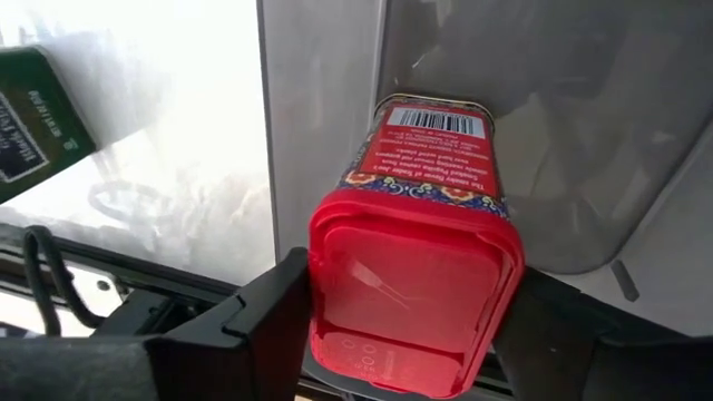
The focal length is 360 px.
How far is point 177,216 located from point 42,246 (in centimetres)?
12.4

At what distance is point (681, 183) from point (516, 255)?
13.6 centimetres

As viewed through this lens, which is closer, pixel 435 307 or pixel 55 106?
pixel 435 307

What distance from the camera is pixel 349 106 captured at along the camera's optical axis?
166 millimetres

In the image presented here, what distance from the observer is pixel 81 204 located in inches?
9.94

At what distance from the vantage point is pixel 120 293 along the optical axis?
28.6 cm

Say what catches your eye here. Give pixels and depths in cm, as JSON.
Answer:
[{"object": "grey tray", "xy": [624, 133], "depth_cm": 14.6}, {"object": "red spice tin", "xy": [418, 291], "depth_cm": 7.9}, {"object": "lid", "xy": [321, 295], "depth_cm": 8.6}]

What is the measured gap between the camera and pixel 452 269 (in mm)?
74

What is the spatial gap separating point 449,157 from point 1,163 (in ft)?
0.73

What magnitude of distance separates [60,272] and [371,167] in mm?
302

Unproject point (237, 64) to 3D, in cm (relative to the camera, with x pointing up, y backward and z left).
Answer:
(6.5, -16.6, 5.6)

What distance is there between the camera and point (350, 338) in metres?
0.09

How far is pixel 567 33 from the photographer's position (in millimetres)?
130

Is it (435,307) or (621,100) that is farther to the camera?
(621,100)

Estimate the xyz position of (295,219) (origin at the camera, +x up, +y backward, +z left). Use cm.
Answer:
(-0.9, -21.6, 3.8)

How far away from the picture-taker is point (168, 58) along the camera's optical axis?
17.1 cm

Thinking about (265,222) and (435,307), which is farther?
(265,222)

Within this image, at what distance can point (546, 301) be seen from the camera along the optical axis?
2.79 inches
